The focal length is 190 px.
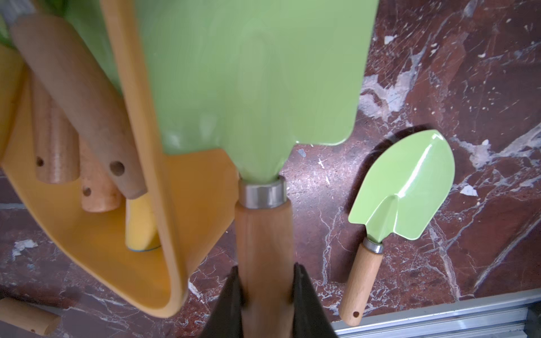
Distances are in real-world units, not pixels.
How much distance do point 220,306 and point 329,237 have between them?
0.160 m

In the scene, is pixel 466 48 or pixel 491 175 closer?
pixel 466 48

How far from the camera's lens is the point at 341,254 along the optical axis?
0.212 m

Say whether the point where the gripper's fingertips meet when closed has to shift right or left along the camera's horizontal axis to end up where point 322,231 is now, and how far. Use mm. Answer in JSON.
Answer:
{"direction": "right", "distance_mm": 56}

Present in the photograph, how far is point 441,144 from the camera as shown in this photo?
15.9 cm

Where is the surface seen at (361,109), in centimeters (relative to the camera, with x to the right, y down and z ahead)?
(7.4, -4.4, 15.4)

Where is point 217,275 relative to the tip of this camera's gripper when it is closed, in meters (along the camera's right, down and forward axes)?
(-0.064, 0.074, 0.139)

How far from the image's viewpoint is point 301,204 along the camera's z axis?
190 millimetres

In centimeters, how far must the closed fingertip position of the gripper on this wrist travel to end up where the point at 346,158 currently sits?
11.7

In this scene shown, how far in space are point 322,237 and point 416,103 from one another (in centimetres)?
14.3

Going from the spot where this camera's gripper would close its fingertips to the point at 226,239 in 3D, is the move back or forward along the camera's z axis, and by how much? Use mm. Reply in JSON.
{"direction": "forward", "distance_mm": 117}

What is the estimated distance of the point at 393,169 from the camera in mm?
169

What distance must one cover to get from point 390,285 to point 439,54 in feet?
0.743

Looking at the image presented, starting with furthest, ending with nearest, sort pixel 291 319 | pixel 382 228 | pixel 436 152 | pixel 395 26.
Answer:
pixel 382 228 → pixel 436 152 → pixel 395 26 → pixel 291 319

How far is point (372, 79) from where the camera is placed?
0.146 m

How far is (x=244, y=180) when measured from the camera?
0.070 m

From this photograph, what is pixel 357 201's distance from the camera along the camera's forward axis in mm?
182

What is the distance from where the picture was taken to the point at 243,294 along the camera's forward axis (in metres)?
0.076

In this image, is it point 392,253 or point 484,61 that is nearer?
point 484,61

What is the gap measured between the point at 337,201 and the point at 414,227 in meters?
0.084

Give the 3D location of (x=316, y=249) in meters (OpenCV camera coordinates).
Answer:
(0.052, 0.085, 0.211)

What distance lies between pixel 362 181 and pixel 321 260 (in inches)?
3.92

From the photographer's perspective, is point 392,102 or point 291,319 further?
point 392,102

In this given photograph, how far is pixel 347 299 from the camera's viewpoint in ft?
0.662

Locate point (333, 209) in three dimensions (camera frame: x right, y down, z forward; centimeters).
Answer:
(6.4, 3.9, 19.1)

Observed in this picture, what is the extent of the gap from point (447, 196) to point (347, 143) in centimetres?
11.1

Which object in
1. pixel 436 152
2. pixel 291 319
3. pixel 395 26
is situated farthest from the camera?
pixel 436 152
